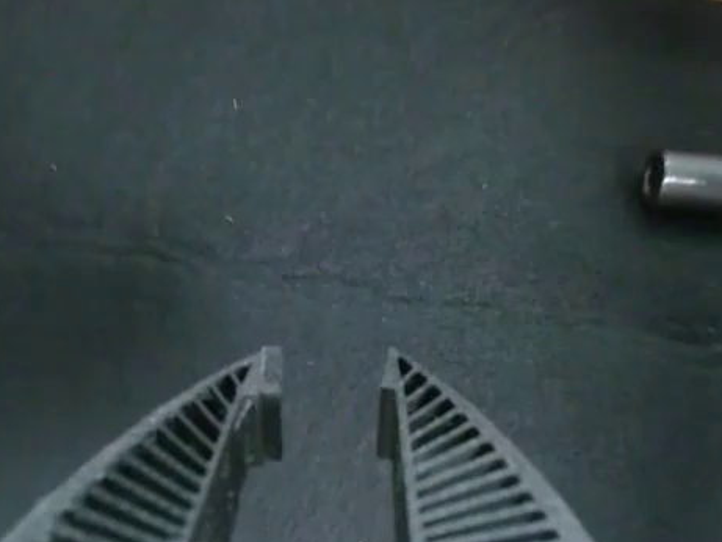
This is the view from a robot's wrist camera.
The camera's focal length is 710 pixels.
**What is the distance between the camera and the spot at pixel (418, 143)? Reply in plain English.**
It's about 24.3 cm away.

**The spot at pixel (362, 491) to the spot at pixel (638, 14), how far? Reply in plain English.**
approx 19.0 cm

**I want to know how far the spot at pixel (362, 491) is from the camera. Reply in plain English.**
It's roughly 20.3 cm from the lens.

